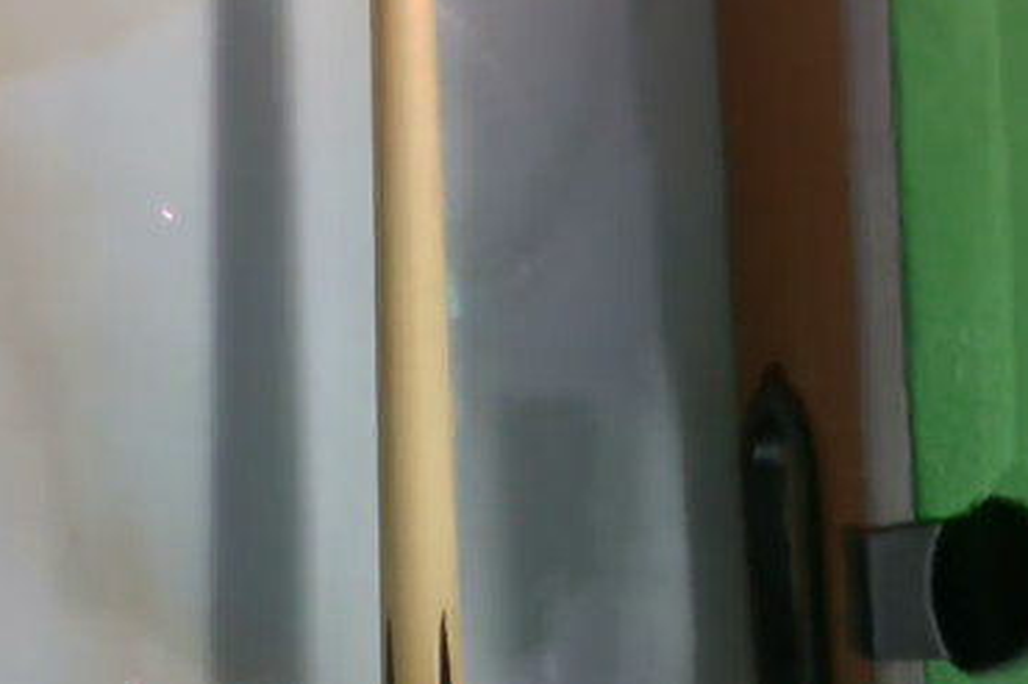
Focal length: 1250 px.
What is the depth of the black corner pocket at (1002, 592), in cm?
24.1
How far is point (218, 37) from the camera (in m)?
0.275
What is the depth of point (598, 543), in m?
0.289
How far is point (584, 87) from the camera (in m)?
0.281
